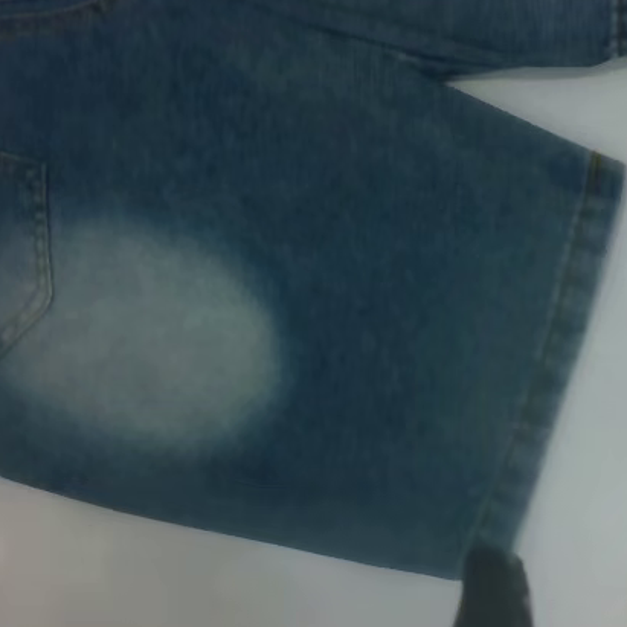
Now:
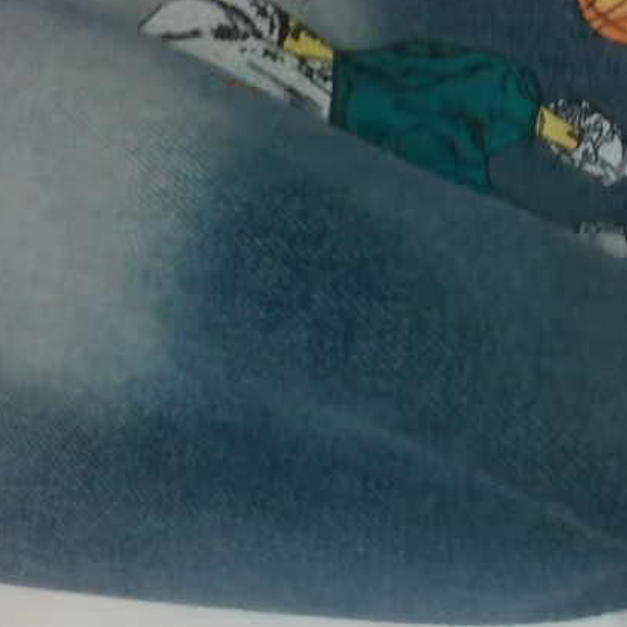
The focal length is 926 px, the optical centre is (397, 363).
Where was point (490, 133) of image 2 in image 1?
out of view
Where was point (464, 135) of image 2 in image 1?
out of view
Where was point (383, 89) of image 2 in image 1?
out of view
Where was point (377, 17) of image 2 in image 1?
out of view
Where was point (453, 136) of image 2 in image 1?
out of view
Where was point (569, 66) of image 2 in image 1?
out of view
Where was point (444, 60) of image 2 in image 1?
out of view
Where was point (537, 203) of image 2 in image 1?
out of view
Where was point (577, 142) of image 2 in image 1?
out of view
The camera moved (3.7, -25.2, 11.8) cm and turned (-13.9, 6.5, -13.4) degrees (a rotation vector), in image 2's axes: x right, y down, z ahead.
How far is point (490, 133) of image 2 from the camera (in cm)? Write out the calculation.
Same point in image 1: out of view, so can't triangulate
Depth ≈ 27.8 cm
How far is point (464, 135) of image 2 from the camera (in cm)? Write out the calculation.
Same point in image 1: out of view, so can't triangulate
Depth ≈ 27.9 cm
